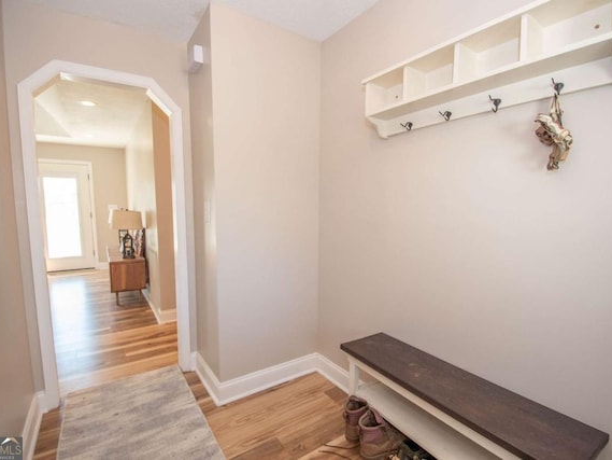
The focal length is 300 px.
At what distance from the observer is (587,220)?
1.09 m

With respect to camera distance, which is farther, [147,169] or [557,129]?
[147,169]

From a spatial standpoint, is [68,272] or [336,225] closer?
[336,225]

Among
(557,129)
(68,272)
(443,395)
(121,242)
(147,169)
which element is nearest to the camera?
(557,129)

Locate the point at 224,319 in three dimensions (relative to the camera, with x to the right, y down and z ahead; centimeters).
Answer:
(-55, 60, 199)

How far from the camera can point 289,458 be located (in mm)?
1595

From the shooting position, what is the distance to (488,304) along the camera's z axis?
1380 millimetres

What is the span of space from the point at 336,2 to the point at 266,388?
2.60 meters

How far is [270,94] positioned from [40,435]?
2.56m

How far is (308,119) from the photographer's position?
225cm

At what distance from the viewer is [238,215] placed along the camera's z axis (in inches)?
78.4

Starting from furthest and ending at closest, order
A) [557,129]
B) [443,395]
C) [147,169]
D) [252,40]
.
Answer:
1. [147,169]
2. [252,40]
3. [443,395]
4. [557,129]

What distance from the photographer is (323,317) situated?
240 centimetres

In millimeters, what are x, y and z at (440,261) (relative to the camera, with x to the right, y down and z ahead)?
(693, 160, 1563)

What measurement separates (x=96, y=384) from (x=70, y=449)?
27.1 inches

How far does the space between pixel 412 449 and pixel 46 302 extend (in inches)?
92.5

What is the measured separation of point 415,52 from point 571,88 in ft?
2.55

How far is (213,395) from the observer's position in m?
2.08

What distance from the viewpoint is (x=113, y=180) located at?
6447 mm

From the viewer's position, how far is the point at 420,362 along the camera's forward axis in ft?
5.09

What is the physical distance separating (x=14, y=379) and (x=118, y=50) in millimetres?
2106

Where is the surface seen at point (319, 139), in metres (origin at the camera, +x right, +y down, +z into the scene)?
(0.10, -0.70, 2.31)

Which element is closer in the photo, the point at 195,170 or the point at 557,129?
the point at 557,129
